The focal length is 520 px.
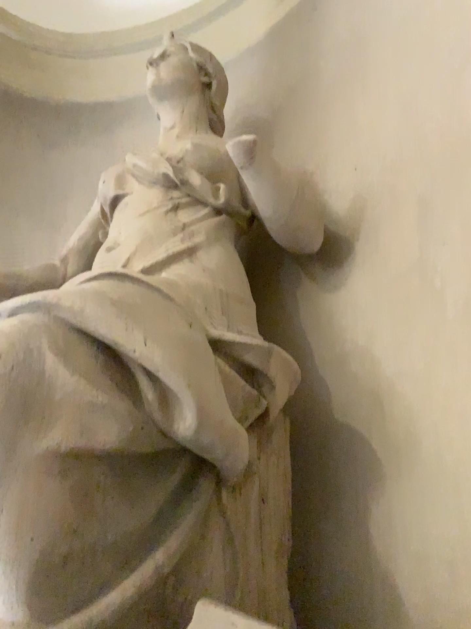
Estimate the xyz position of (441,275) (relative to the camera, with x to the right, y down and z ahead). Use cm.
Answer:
(64, -12, 163)

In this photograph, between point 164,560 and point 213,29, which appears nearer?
point 164,560

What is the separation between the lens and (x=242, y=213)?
2.15m

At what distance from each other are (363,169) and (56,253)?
1.84 m

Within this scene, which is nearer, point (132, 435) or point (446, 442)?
point (132, 435)

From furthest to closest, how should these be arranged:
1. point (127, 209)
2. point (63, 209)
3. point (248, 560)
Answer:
point (63, 209)
point (127, 209)
point (248, 560)

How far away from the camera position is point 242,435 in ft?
4.24

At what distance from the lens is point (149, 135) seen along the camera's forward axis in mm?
3508

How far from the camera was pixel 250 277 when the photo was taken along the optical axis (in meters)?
2.48

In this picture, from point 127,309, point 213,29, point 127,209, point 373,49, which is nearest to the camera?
point 127,309

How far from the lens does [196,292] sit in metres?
1.54

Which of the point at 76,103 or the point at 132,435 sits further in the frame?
the point at 76,103

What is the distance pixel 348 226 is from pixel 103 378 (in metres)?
1.35

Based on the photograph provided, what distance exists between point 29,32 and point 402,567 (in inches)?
164

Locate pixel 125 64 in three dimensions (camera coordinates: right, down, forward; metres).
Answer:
(-0.80, -1.78, 3.76)

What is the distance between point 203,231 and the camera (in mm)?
1879

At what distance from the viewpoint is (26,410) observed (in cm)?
101

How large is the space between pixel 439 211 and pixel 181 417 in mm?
1104

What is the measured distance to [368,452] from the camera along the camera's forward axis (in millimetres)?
1711

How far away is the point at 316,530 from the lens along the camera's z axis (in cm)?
178

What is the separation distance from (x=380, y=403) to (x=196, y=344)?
0.73 m

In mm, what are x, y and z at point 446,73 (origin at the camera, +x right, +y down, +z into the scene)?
(713, -810, 1780)

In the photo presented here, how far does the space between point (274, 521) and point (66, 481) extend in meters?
0.73
